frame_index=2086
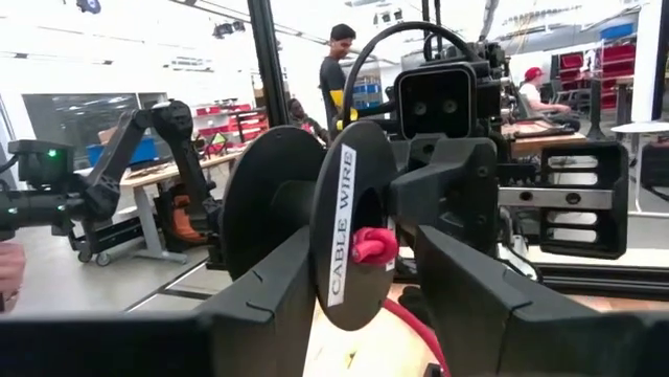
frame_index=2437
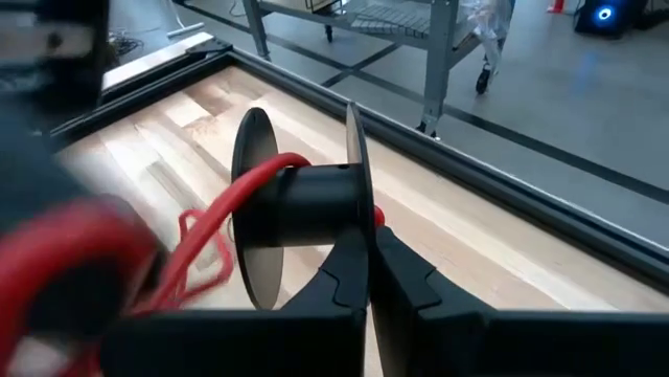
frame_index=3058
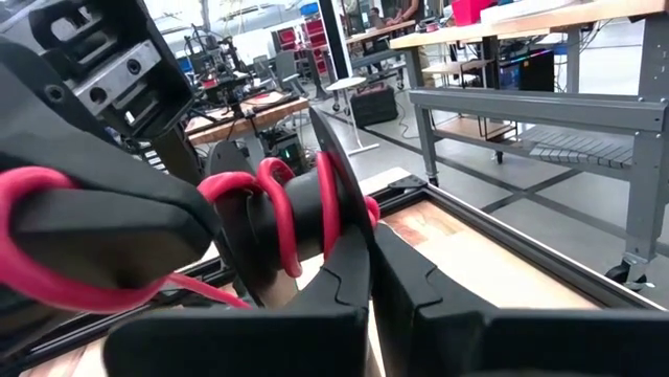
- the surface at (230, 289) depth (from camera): 0.57 m.
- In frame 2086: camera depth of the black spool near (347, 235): 0.10 m.
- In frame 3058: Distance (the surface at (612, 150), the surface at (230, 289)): 1.34 m.
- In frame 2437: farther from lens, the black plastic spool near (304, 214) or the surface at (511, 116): The surface at (511, 116).
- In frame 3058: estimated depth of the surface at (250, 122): 1.99 m.
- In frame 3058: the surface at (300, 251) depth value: 0.11 m.
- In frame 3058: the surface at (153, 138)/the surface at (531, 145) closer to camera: The surface at (153, 138).
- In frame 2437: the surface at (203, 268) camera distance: 0.30 m.
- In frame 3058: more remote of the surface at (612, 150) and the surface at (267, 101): The surface at (267, 101).
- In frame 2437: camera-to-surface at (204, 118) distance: 0.46 m.
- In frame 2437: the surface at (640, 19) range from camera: 2.12 m.
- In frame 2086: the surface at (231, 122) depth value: 4.92 m.
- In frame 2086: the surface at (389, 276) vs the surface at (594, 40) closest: The surface at (389, 276).
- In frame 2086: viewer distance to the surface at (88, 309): 2.36 m.
